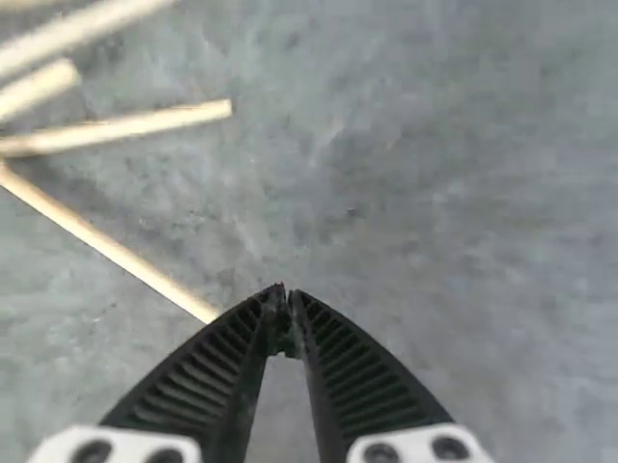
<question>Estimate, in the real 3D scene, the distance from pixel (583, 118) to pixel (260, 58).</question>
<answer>4.4 inches</answer>
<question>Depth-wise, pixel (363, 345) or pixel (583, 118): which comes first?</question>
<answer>Pixel (363, 345)</answer>
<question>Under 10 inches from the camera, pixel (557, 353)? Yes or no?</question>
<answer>Yes</answer>
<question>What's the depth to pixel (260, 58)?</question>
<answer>5.6 inches</answer>
